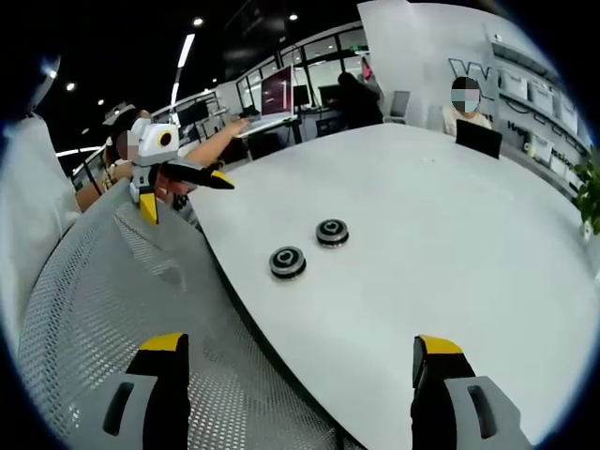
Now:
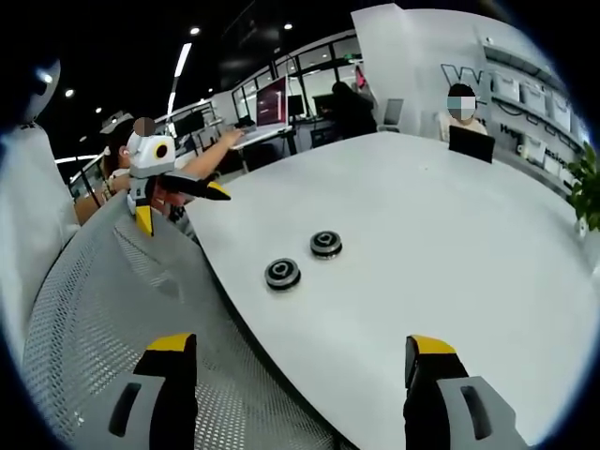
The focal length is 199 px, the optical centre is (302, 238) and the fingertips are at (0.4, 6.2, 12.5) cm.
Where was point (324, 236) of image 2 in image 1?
[331, 224]
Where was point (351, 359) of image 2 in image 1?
[356, 354]
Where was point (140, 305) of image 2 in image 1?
[140, 294]
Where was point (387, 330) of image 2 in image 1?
[393, 326]
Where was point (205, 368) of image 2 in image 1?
[206, 359]
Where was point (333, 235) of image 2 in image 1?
[339, 224]
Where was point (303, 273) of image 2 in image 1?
[308, 261]
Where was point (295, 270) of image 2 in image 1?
[301, 258]
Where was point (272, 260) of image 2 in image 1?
[276, 247]
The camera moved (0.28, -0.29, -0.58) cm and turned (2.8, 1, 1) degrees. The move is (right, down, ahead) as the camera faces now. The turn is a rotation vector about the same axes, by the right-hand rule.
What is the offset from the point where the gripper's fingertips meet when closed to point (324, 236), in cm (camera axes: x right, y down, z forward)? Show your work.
Same point in image 1: (331, 224)
Lens distortion: small
With the camera's turn undone = (331, 224) rotated by (-2.8, -1, -1) degrees = (327, 233)
Shift in x = 327 − 324 = 3 px, too small to triangulate
Estimated depth ≈ 27.2 cm
Right of the camera = (x − centre x) × depth / focal length = (324 − 302) × 27.2 / 199 = 3.0 cm
Down from the camera = (y − centre y) × depth / focal length = (236 − 238) × 27.2 / 199 = -0.3 cm
From the fingertips = (right, down, depth) − fingertips = (3.0, -0.3, 27.2) − (0.4, 6.2, 12.5) = (2.6, -6.5, 14.7) cm
Between the fingers? no
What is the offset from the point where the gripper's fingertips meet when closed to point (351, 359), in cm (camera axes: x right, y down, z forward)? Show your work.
Same point in image 1: (356, 354)
Lens distortion: too large to triangulate
Estimated depth ≈ 15.5 cm
Right of the camera ≈ 4.5 cm
Down from the camera ≈ 11.2 cm
From the fingertips = (right, down, depth) − fingertips = (4.5, 11.2, 15.5) − (0.4, 6.2, 12.5) = (4.1, 5.0, 3.0) cm
Between the fingers? no
